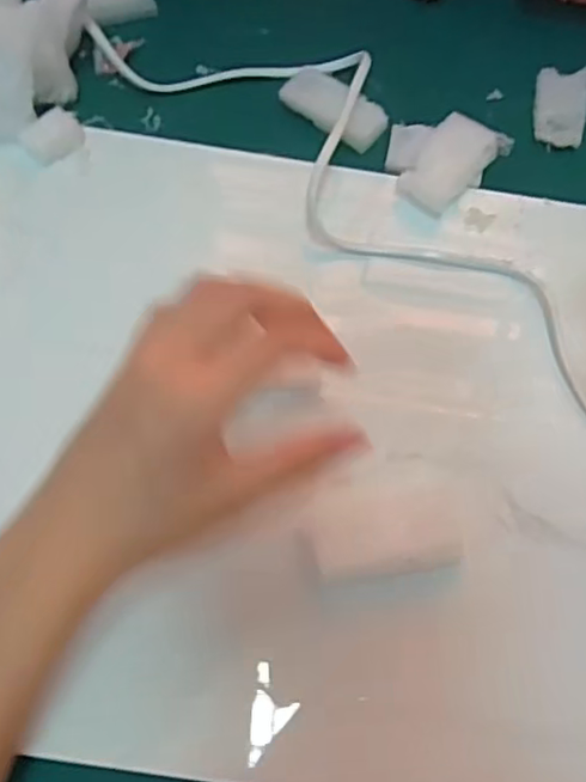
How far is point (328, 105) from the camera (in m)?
0.390
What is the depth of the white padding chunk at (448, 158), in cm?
37.6
